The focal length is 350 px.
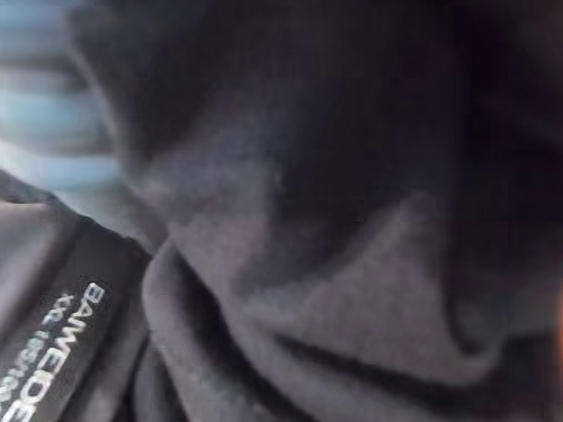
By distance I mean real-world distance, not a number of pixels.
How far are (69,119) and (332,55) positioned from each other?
0.050m

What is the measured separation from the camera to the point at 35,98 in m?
0.064

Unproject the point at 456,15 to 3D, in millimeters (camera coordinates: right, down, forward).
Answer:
(31, -35, 65)

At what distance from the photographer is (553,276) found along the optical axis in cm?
6.8

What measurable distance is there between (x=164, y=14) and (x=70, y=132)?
33 mm

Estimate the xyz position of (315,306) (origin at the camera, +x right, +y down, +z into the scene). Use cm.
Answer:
(0.6, 1.6, 5.9)

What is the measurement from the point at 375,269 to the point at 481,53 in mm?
46

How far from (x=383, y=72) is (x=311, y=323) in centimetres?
4.5

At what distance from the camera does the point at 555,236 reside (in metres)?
0.070

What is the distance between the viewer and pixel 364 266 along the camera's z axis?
0.060 metres

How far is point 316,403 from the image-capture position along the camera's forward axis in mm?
63

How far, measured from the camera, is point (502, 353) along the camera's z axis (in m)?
0.063

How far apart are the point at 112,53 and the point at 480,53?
0.065 m

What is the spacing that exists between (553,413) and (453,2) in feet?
0.250

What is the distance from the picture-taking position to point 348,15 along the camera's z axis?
5.8 centimetres

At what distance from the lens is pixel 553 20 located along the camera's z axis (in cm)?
6.1

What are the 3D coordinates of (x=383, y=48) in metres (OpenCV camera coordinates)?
(0.017, -0.028, 0.062)

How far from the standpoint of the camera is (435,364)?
0.061 meters
